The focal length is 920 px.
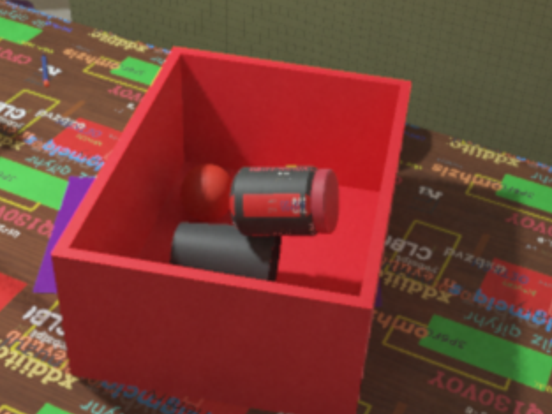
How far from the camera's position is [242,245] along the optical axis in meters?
1.00

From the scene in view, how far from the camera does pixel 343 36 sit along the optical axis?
1.58m

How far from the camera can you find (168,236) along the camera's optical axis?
1.13 meters

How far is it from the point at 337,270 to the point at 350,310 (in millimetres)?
276

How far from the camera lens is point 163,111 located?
1112mm

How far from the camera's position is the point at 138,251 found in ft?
3.61

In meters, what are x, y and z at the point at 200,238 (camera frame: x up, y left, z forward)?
(-0.035, 0.084, 1.017)

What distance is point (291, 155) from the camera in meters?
1.21

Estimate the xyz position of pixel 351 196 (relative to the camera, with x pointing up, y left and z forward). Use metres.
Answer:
(0.014, -0.100, 1.210)

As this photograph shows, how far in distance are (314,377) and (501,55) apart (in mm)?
775

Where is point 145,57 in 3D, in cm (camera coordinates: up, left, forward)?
(23.7, 20.7, 147.1)

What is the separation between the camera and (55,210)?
1168mm

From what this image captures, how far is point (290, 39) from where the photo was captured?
1.63 meters

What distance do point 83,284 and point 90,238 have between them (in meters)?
0.07

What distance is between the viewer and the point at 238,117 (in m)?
1.19
